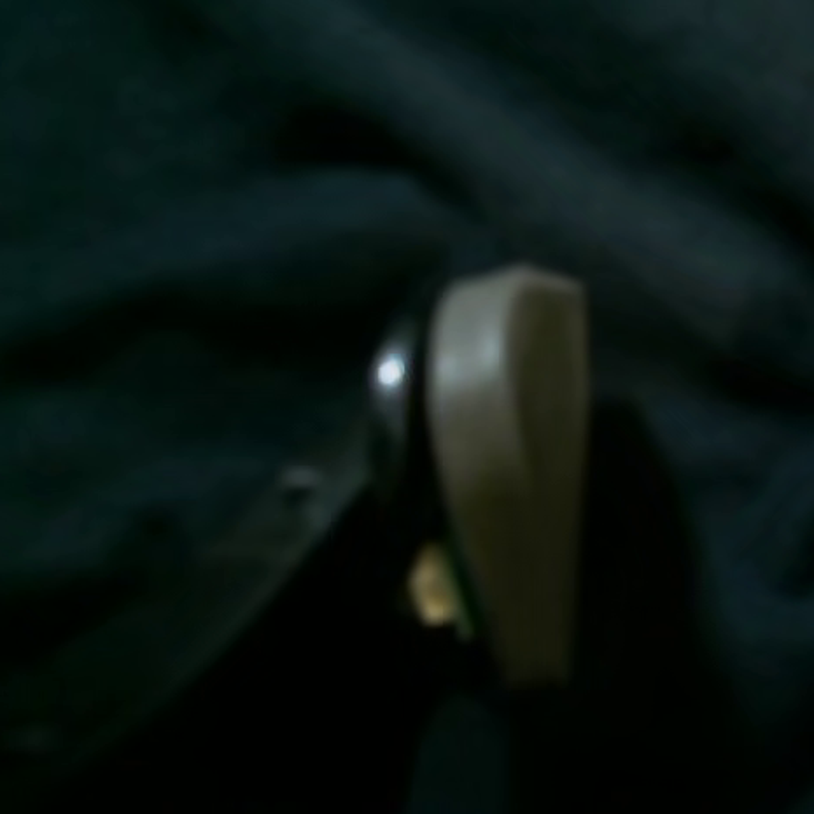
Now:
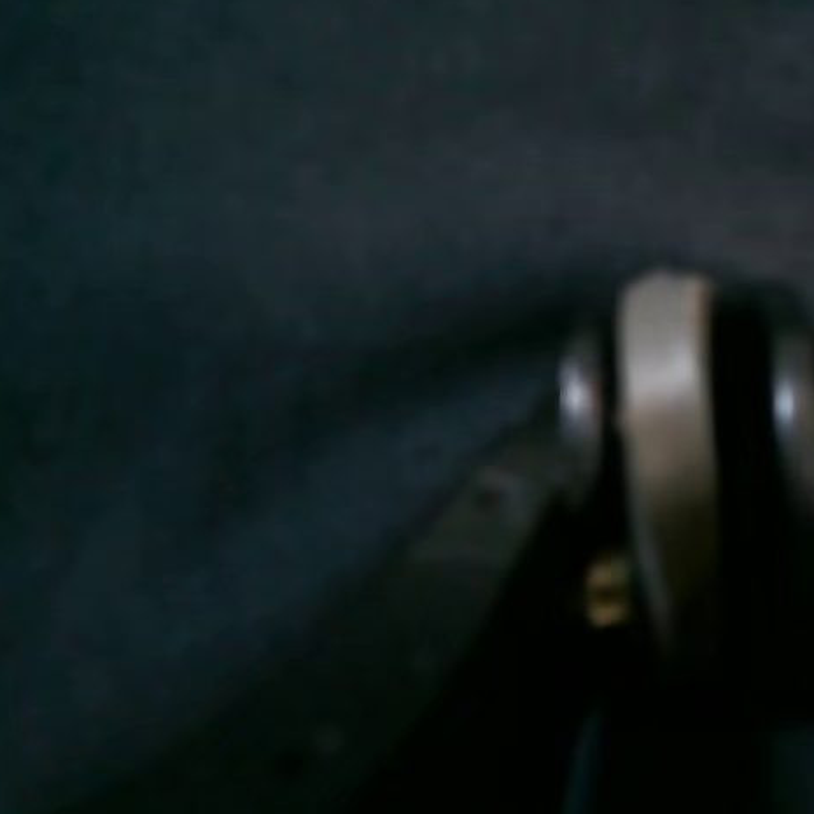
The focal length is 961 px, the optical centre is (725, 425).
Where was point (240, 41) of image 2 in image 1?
out of view
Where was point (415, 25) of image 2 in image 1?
out of view
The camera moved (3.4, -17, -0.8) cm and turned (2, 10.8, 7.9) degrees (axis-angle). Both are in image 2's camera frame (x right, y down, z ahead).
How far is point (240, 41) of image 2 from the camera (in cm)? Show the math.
Match in image 1: out of view, so can't triangulate
Depth ≈ 13.0 cm
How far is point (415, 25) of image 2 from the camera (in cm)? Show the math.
Match in image 1: out of view, so can't triangulate
Depth ≈ 13.0 cm
